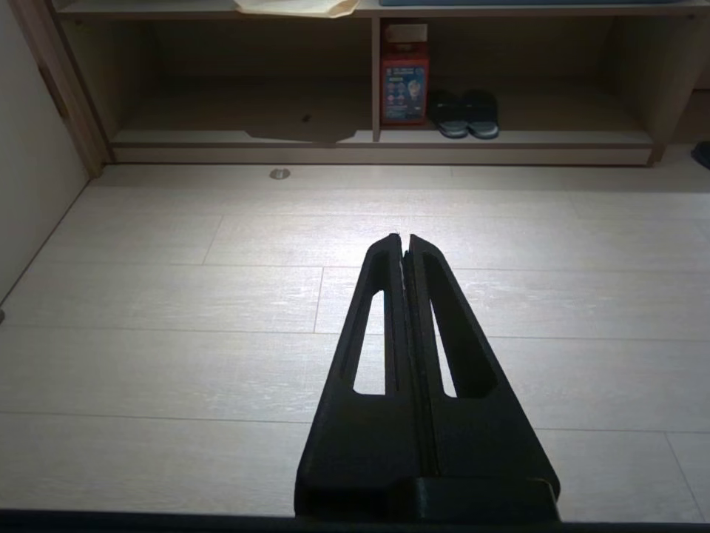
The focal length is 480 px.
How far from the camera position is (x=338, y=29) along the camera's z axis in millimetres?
1638

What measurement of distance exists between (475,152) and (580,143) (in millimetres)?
295

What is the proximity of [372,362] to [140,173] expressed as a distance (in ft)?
3.25

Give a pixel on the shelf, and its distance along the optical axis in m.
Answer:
(538, 136), 1.388 m

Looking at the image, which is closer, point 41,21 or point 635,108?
point 41,21

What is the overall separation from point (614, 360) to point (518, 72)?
3.901ft

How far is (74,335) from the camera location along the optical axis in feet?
3.31

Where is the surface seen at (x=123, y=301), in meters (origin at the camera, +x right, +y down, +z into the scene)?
(-0.513, 0.078, 1.068)

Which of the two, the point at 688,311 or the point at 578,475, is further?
the point at 688,311

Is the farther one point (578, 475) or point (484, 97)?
point (484, 97)

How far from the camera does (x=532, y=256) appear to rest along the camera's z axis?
44.09 inches

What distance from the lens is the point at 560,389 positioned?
858 millimetres

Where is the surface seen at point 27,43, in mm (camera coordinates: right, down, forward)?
(-791, -540, 1168)

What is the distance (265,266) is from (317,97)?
0.74 m

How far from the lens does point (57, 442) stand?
83.4cm

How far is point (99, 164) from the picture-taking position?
1.43 meters

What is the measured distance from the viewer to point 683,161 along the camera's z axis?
140.2cm

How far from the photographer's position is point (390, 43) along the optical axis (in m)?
1.42
